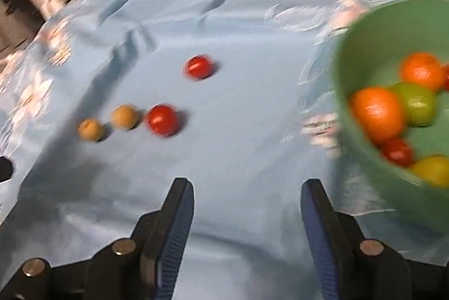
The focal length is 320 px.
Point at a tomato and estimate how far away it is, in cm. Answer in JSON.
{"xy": [161, 118], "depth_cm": 28.1}
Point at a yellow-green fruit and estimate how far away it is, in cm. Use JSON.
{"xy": [124, 116], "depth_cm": 30.2}
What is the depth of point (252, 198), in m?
0.223
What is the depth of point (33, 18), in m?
1.211
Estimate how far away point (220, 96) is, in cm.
31.6
